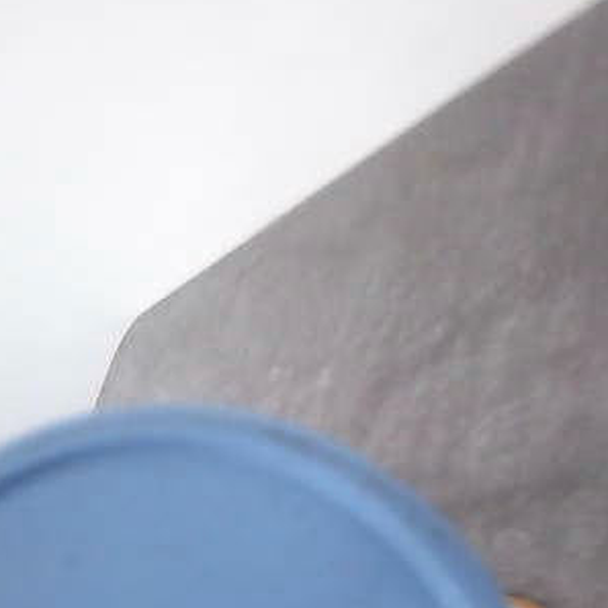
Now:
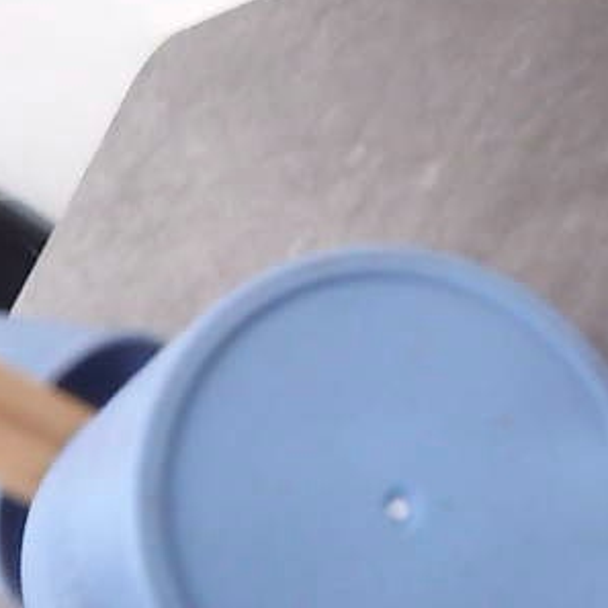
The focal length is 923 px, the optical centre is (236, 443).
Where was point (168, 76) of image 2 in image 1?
[139, 347]
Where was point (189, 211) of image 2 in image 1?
hidden
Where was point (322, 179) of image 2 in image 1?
[253, 397]
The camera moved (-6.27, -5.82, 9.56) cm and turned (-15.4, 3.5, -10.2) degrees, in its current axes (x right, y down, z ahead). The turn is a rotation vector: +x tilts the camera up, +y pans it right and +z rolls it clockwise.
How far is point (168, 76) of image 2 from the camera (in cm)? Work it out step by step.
Match in image 1: (139, 347)
Lens distortion: small
Without the rotation = (139, 347) rotated by (15.4, -3.5, 10.2) degrees = (116, 59)
Disparity in x = 116 - 168 = -52 px
Pixels from centre = 116 - 236 = -120 px
Depth = (focal length * move right - pixels from centre * move ahead) / disparity = (923 * (-6.27) - (-120) * 9.56) / (-52) = (-5787.21 - (-1147.2)) / (-52) = -4640.01 / (-52) = 89.2 cm
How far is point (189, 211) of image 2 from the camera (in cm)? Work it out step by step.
Match in image 1: hidden, so can't triangulate
Depth by eye ~ 72.4 cm
